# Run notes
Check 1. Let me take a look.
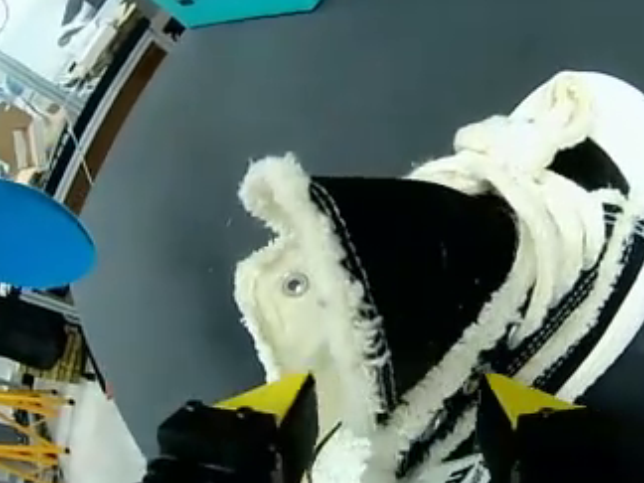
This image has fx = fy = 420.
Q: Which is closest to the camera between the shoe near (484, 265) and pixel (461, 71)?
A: The shoe near (484, 265) is closer to the camera.
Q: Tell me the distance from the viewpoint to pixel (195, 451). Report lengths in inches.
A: It's 3.1 inches away.
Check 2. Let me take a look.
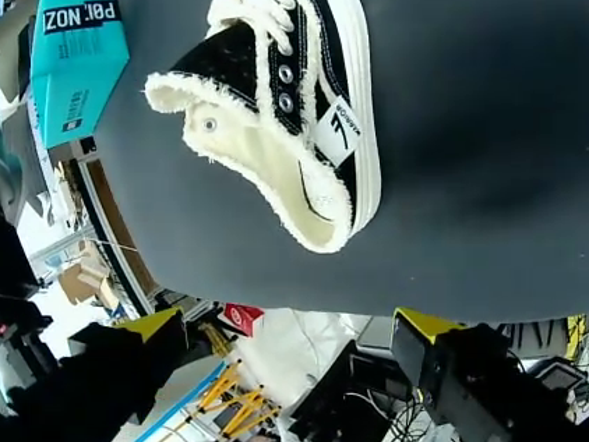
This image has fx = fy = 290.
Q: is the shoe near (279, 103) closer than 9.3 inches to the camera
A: Yes
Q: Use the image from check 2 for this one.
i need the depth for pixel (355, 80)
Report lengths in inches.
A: Maybe 7.1 inches.
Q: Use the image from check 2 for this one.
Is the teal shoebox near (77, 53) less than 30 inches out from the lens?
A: Yes
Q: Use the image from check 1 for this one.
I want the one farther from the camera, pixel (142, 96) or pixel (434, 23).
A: Pixel (142, 96) is farther.
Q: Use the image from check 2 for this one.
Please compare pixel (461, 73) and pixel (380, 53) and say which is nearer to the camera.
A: Pixel (461, 73) sits closer.
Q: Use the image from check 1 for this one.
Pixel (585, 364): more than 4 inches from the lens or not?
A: Yes
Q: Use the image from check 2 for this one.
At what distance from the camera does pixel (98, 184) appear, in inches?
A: Somewhere near 46.4 inches.
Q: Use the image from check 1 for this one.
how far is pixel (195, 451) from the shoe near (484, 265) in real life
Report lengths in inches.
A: Roughly 3.3 inches.
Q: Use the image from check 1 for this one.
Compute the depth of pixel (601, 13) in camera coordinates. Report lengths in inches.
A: It's 7.5 inches away.
